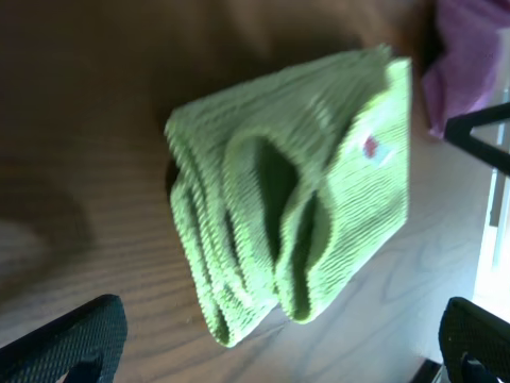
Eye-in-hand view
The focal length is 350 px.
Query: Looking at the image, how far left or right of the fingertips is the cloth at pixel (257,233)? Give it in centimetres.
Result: 0.8 cm to the left.
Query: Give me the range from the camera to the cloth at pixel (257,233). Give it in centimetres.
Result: 12.8 cm.
